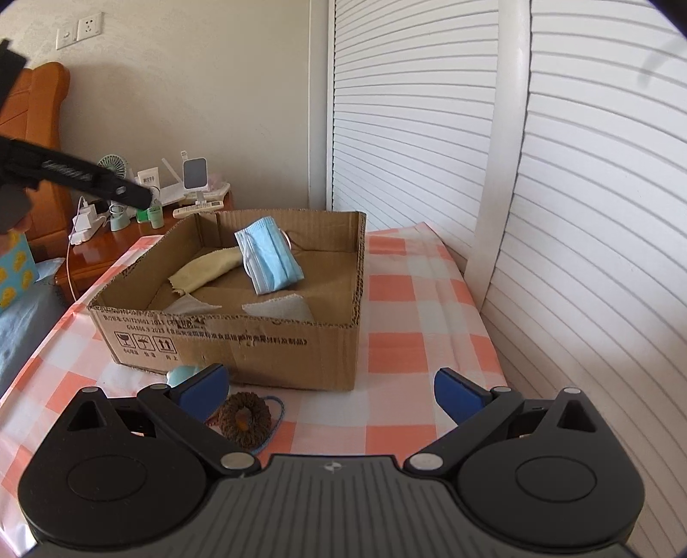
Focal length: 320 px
Looking at the picture, what's the actual width of the blue face mask?
[a] 27 mm
[b] 56 mm
[b] 56 mm
Between the brown scrunchie and the blue face mask, which is at greater depth?
[a] the brown scrunchie
[b] the blue face mask
[b] the blue face mask
What is the distance between the brown scrunchie at <244, 417> and the box at <263, 351>, measured point to point?
[a] 54 mm
[b] 29 mm
[c] 15 mm
[a] 54 mm
please estimate depth for the box at <263, 351>
[a] 131 mm
[b] 440 mm
[c] 804 mm
[d] 240 mm
[d] 240 mm
